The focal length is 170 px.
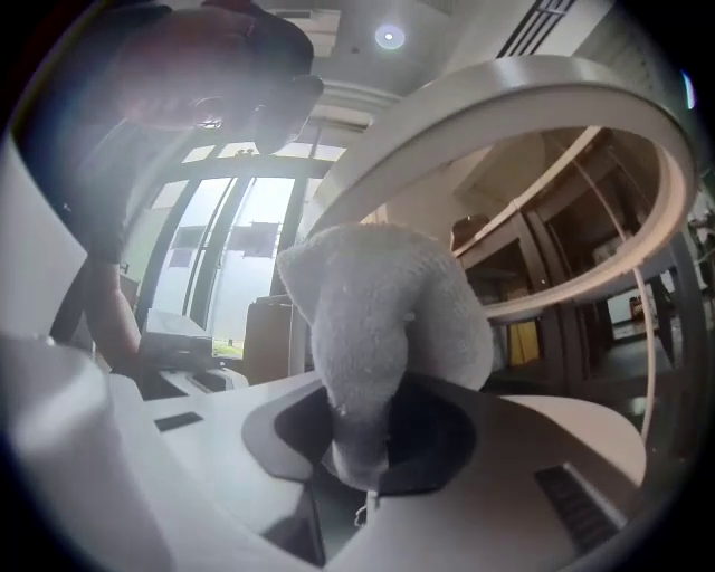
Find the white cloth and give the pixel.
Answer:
(380,325)

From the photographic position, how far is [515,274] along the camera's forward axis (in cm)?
73.1

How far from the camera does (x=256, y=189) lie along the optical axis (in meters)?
1.782

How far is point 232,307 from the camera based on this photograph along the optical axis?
1.348m

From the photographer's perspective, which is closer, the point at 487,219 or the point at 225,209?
the point at 487,219

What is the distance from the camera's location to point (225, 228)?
59.25 inches

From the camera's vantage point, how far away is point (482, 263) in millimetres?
637

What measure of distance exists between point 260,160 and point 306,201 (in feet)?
3.494

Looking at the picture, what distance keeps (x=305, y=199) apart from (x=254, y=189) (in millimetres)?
708

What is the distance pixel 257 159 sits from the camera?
1852 mm

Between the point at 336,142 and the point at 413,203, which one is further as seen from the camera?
the point at 336,142

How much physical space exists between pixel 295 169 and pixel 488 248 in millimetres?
2488

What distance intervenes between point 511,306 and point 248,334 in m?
0.810

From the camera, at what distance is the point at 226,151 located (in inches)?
73.89

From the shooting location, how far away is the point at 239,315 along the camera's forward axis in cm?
134.8

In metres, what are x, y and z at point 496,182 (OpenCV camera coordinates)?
(2.230, -1.701, 2.089)

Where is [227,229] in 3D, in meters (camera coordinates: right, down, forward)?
(-1.451, -0.609, 1.507)

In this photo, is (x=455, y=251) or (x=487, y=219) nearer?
(x=487, y=219)
